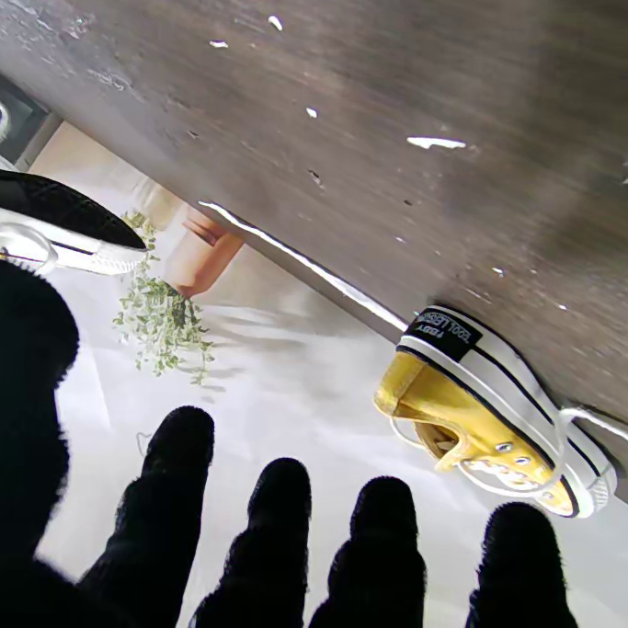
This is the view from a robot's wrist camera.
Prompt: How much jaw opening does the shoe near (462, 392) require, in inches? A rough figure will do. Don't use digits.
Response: Three inches

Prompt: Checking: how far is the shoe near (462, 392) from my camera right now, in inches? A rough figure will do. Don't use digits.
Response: Ten inches

